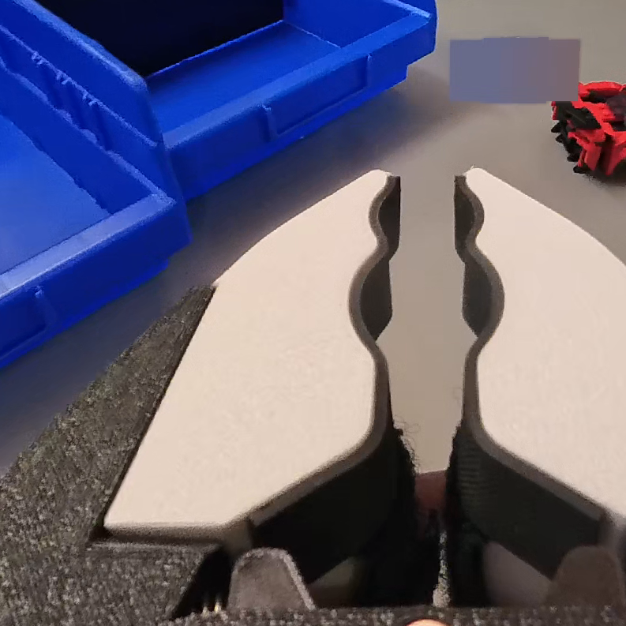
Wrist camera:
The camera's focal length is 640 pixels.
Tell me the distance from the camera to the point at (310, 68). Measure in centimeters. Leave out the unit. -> 34.5
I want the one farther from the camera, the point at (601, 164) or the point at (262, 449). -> point at (601, 164)
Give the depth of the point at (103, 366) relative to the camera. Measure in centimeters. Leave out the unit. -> 30.6
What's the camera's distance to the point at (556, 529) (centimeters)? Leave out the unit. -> 6.8
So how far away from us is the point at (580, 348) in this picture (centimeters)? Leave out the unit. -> 7.9
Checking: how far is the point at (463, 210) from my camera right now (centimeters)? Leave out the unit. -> 11.6
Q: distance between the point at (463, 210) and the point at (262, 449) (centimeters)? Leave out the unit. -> 6.3
